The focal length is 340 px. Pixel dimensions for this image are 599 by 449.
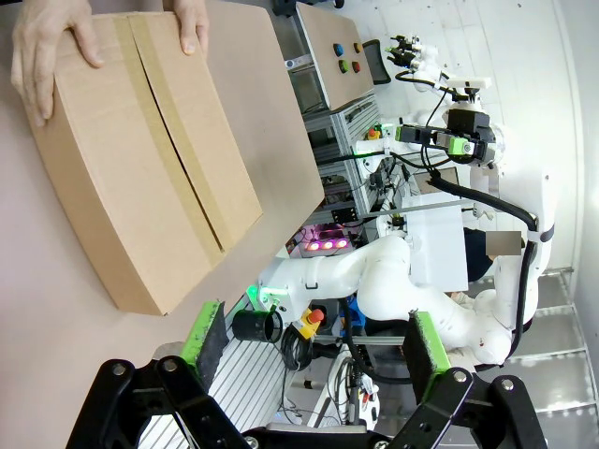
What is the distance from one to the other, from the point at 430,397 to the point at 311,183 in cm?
88.5

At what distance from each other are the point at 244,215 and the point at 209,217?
74 millimetres

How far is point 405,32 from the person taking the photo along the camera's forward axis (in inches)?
100.94

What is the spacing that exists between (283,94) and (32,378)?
0.84 m

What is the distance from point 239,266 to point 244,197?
0.18 meters

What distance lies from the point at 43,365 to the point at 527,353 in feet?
10.74

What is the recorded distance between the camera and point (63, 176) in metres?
0.31

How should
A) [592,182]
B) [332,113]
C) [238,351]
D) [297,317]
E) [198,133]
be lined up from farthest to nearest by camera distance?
[592,182] → [332,113] → [297,317] → [238,351] → [198,133]

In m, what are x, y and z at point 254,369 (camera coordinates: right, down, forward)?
(-0.126, 0.377, 0.857)

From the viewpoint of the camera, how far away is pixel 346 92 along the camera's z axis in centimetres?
181.8

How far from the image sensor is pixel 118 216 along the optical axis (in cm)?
31.4

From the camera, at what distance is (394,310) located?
726 mm

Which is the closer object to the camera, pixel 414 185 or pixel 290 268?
pixel 290 268

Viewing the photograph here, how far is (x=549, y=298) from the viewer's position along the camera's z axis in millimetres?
2814

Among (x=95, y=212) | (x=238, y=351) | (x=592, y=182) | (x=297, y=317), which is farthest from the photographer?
(x=592, y=182)

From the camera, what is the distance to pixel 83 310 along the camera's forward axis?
358 millimetres

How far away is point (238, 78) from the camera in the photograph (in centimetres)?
69.5

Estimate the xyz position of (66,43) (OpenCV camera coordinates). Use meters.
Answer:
(-0.242, -0.193, 0.253)

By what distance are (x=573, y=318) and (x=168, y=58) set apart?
3.71m

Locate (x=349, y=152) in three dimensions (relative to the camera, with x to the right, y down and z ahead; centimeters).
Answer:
(25.5, -40.0, 173.4)

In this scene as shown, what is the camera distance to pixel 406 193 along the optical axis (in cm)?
249.7

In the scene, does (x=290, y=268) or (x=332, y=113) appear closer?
(x=290, y=268)

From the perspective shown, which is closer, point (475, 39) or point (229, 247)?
point (229, 247)
